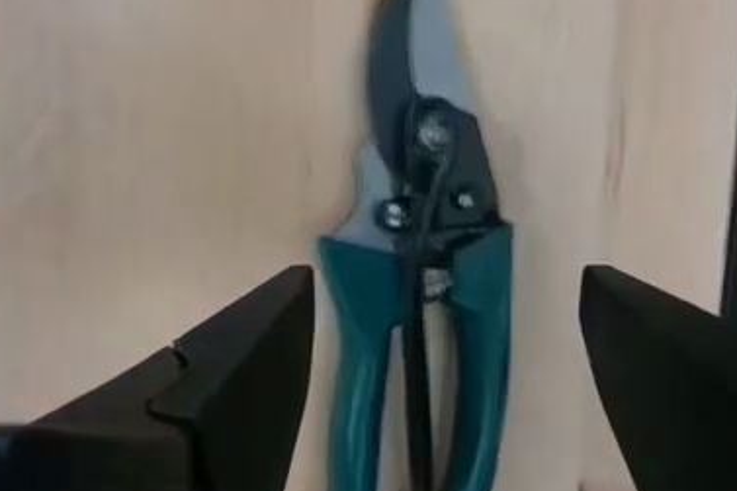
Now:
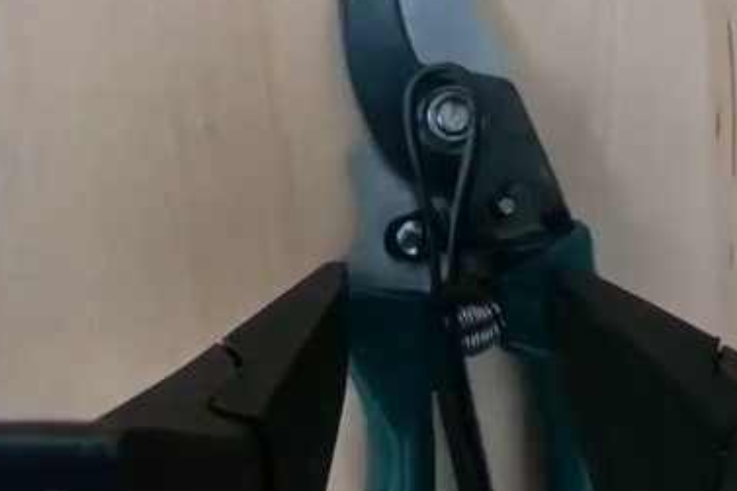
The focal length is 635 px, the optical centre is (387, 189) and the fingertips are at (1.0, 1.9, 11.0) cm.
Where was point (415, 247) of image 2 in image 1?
[396, 221]
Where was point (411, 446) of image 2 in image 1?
[375, 366]
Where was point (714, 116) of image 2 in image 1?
[607, 158]
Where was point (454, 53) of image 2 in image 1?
[444, 92]
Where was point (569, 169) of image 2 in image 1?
[506, 182]
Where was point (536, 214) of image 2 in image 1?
[481, 210]
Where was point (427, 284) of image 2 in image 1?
[400, 250]
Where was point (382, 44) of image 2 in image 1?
[396, 69]
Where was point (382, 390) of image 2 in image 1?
[359, 318]
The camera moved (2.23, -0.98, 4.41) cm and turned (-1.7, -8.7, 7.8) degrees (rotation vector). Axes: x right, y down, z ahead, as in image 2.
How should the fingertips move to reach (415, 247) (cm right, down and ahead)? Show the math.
Match in image 1: (396, 221)
Lens distortion: small
Without the rotation = (396, 221) rotated by (1.7, 8.7, -7.8) degrees = (496, 194)
Shift in x = 496 - 415 = 81 px
Pixels from centre = 496 - 387 = 109 px
Depth = (focal length × move right - pixels from centre × move ahead) / shift = (635 × 2.23 - 109 × 4.41) / 81 = (1416.05 - 480.69) / 81 = 935.36 / 81 = 11.5 cm
Right of the camera = (x - centre x) × depth / focal length = (415 - 387) × 11.5 / 635 = 0.5 cm
Down from the camera = (y - centre y) × depth / focal length = (247 - 189) × 11.5 / 635 = 1.1 cm
From the fingertips = (right, down, depth) - fingertips = (0.5, 1.1, 11.5) - (1.0, 1.9, 11.0) = (-0.5, -0.8, 0.5) cm
Would the fingertips close on that exact spot? maybe
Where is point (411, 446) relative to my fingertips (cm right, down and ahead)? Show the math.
Match in image 1: (375, 366)
Lens distortion: small
Without the rotation = (375, 366) rotated by (1.7, 8.7, -7.8) degrees = (494, 341)
Shift in y = 341 - 446 = -105 px
Pixels from centre = 341 - 189 = 152 px
Depth = (focal length × move down - pixels from centre × move ahead) / shift = (635 × (-0.98) - 152 × 4.41) / (-105) = (-622.3 - 670.32) / (-105) = -1292.62 / (-105) = 12.3 cm
Right of the camera = (x - centre x) × depth / focal length = (411 - 387) × 12.3 / 635 = 0.5 cm
Down from the camera = (y - centre y) × depth / focal length = (446 - 189) × 12.3 / 635 = 5.0 cm
From the fingertips = (right, down, depth) - fingertips = (0.5, 5.0, 12.3) - (1.0, 1.9, 11.0) = (-0.5, 3.1, 1.3) cm
Would the fingertips close on that exact spot? no
